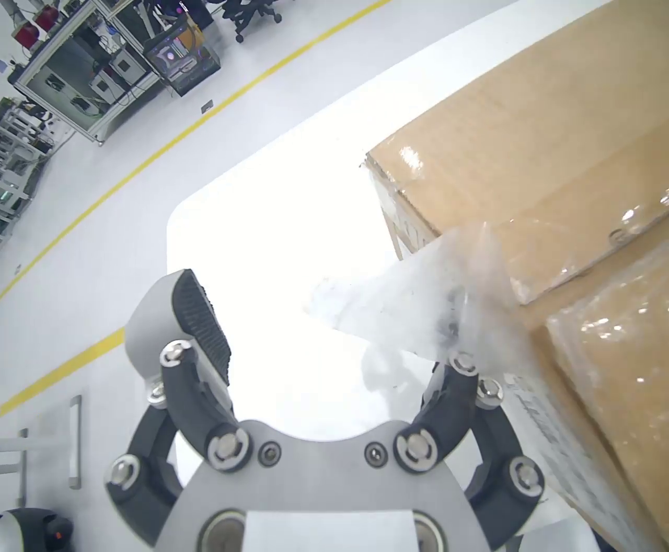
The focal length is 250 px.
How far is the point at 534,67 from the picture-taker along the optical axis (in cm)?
12.9

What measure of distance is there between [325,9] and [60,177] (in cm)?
346.2

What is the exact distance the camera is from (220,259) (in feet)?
1.337

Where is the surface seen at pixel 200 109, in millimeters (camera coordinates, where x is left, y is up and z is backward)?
(1010, 1370, -1954)

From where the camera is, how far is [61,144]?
10.822 ft

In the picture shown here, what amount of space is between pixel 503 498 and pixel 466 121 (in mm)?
166

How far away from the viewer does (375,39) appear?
58.26 inches

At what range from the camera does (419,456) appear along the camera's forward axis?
59 millimetres

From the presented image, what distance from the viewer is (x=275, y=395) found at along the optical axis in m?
0.294

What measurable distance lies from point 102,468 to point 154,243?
1.228 m

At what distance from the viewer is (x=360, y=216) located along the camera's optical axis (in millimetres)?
336

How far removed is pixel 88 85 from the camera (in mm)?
2280

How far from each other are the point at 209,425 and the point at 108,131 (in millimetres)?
3901

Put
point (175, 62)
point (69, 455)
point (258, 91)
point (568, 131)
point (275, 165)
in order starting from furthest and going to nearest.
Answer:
point (175, 62) → point (258, 91) → point (69, 455) → point (275, 165) → point (568, 131)

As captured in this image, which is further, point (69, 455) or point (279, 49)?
point (279, 49)

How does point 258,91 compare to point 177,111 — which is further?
point 177,111

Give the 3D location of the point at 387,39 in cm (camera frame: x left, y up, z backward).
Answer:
(-37.9, 146.1, -144.2)

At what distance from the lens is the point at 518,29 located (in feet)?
1.121

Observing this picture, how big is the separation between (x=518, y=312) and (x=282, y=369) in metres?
0.263

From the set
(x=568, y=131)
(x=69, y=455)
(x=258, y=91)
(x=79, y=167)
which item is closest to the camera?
(x=568, y=131)

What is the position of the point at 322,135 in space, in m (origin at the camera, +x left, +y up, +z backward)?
(0.005, 0.241, -0.415)

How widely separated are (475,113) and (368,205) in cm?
20.6

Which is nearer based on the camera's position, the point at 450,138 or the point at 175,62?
the point at 450,138
